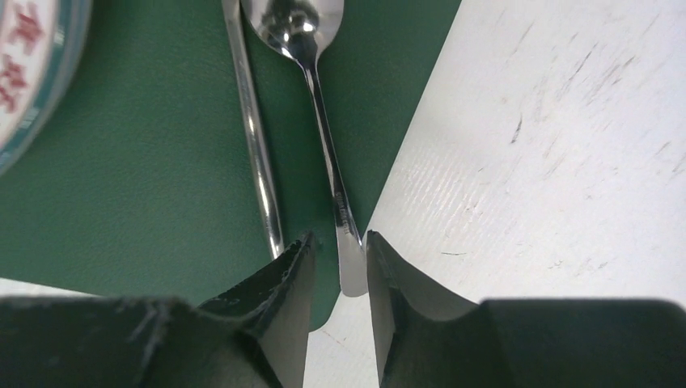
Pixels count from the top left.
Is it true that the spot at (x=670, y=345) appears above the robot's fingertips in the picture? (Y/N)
N.

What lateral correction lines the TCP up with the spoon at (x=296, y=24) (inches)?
Should be 0.6 in left.

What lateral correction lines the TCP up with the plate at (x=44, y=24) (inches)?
Should be 3.3 in left.

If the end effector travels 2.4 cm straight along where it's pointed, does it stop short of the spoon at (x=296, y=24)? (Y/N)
Y.

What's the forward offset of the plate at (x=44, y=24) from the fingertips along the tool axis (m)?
Still 0.019 m.

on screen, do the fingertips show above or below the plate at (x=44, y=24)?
The fingertips appear below the plate at (x=44, y=24) in the image.

